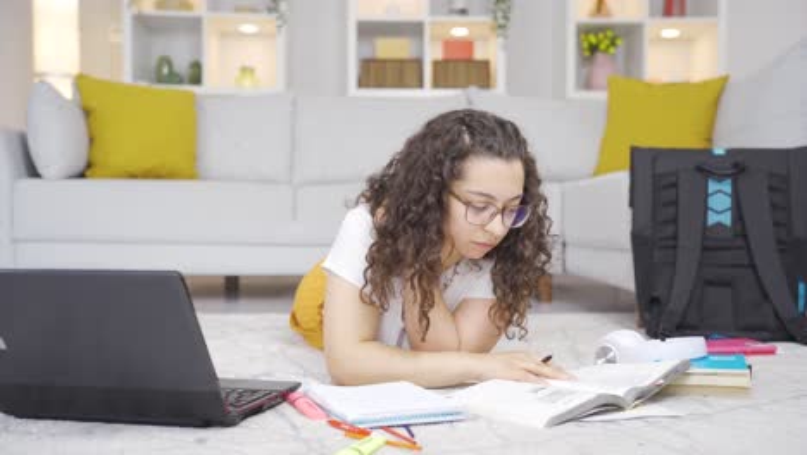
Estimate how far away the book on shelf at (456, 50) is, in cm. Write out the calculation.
Endpoints: (442, 49), (474, 49)
Physical size ≈ 18.7 cm
Size in the image = 474 - 442 = 32 px
Focal length ≈ 880 px
Depth = focal length × physical size / size in the image = 880 × 18.7 / 32 = 514.2 cm
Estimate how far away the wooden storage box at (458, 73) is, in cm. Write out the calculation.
Endpoints: (432, 73), (491, 73)
Physical size ≈ 33.8 cm
Size in the image = 491 - 432 = 59 px
Depth = focal length × physical size / size in the image = 880 × 33.8 / 59 = 504.1 cm
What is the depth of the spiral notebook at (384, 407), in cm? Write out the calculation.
Endpoints: (317, 404), (459, 405)
Physical size ≈ 20.7 cm
Size in the image = √((459 - 317)² + (405 - 404)²) = 142 px
Depth = focal length × physical size / size in the image = 880 × 20.7 / 142 = 128.3 cm
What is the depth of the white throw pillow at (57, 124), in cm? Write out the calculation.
Endpoints: (51, 85), (51, 179)
Physical size ≈ 36.9 cm
Size in the image = 179 - 85 = 94 px
Depth = focal length × physical size / size in the image = 880 × 36.9 / 94 = 345.4 cm
